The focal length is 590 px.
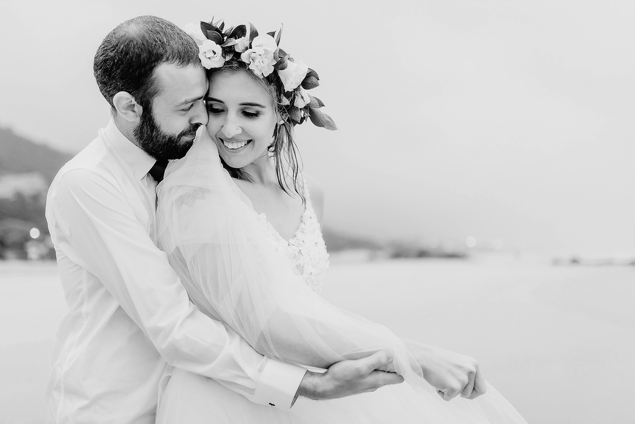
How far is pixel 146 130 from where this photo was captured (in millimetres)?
1424

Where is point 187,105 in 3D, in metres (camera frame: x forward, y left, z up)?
(1.45, 0.32, 0.26)

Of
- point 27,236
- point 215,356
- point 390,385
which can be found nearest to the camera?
point 215,356

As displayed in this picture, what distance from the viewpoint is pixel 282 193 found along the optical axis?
188 cm

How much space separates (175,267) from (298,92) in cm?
64

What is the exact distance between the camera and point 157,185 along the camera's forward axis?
4.97 ft

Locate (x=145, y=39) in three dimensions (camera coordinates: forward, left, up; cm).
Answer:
(137, 40, 40)

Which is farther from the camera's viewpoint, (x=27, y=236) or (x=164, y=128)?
(x=27, y=236)

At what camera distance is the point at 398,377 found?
1317mm

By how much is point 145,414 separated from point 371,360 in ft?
1.80

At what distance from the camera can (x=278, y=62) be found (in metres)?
1.59

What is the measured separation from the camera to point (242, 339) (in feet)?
4.38

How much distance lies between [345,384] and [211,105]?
0.79 m

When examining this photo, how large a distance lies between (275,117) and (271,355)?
688mm

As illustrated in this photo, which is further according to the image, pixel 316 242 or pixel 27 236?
pixel 27 236

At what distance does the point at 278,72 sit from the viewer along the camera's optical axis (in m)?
1.61

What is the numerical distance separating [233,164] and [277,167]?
25cm

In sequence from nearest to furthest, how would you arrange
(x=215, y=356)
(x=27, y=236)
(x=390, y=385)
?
(x=215, y=356), (x=390, y=385), (x=27, y=236)

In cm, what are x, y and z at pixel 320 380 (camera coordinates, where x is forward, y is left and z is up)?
(129, -1, -37)

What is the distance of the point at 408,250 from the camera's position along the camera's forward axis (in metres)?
4.64

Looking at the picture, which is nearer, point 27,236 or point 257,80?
point 257,80

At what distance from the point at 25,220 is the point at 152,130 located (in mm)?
3243

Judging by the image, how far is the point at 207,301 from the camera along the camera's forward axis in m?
1.40
